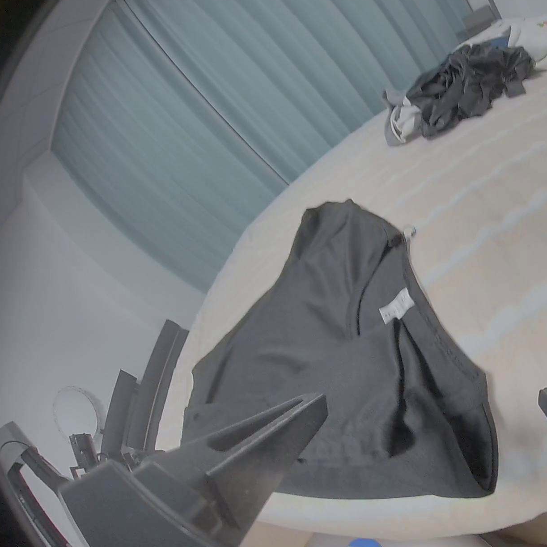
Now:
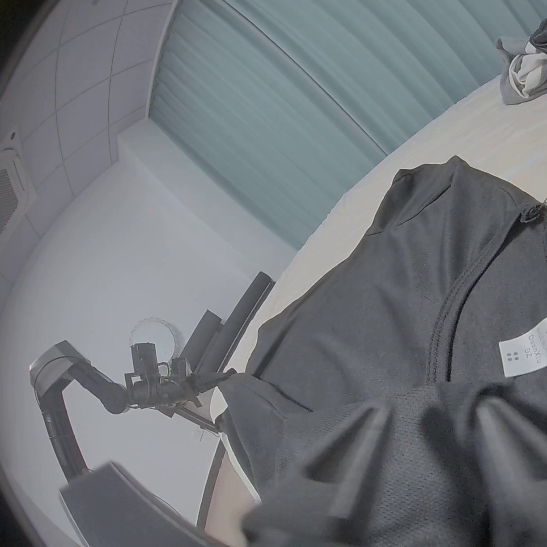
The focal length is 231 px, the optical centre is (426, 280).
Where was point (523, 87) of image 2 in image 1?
[401, 133]
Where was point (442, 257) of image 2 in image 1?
[345, 273]
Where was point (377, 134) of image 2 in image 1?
[276, 163]
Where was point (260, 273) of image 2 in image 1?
[168, 322]
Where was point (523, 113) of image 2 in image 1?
[399, 157]
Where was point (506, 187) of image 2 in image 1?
[381, 222]
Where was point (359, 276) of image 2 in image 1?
[286, 298]
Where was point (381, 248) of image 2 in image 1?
[300, 274]
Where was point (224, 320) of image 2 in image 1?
[140, 379]
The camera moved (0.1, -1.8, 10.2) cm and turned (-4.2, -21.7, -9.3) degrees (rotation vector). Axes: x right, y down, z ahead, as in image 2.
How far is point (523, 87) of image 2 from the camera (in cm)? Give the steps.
Match in image 1: (401, 133)
Lens distortion: too large to triangulate
Estimated depth ≈ 29.1 cm
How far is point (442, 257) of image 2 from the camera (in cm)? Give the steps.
Match in image 1: (345, 273)
Lens distortion: small
Corrected for the turn = (345, 273) rotated by (4.2, 21.7, 9.3) degrees = (438, 251)
Shift in y = 251 − 257 = -6 px, too small to triangulate
Estimated depth ≈ 17.6 cm
